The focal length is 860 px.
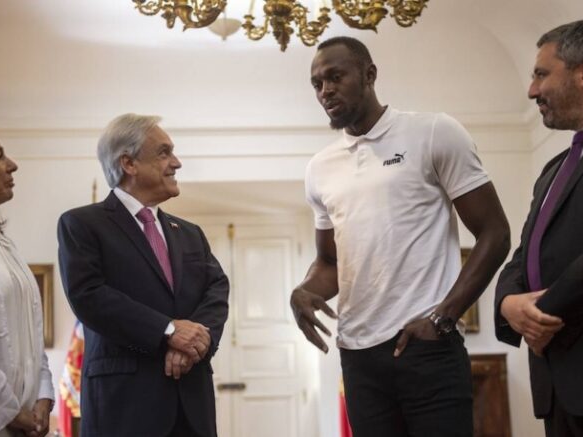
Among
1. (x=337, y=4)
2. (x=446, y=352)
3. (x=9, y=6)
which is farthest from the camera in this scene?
(x=9, y=6)

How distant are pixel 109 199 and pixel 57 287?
3.78 meters

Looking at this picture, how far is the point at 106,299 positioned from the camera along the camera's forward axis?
2.25 metres

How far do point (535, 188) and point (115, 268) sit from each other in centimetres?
114

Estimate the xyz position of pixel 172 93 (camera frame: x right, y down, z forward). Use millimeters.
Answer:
(-867, -911, 6266)

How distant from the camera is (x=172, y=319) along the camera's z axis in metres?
2.34

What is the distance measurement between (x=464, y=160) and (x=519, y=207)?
4269 millimetres

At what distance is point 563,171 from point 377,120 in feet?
1.81

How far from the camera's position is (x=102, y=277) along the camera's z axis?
2.33m

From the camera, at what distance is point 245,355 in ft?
23.1

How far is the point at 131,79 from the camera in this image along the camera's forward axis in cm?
624

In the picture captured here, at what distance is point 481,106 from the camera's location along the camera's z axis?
641 cm

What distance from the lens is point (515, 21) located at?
19.0 ft

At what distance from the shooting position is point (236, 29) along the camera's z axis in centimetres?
530

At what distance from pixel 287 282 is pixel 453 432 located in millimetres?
5123

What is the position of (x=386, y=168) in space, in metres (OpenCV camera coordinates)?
(0.25, -0.13, 2.29)

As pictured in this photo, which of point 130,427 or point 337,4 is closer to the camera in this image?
point 130,427

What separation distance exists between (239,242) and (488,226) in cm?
511

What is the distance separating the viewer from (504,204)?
6308 mm

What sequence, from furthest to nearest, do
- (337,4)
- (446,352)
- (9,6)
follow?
(9,6) → (337,4) → (446,352)

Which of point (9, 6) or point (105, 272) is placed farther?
point (9, 6)

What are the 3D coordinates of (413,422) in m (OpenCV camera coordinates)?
(0.30, 0.50, 2.12)
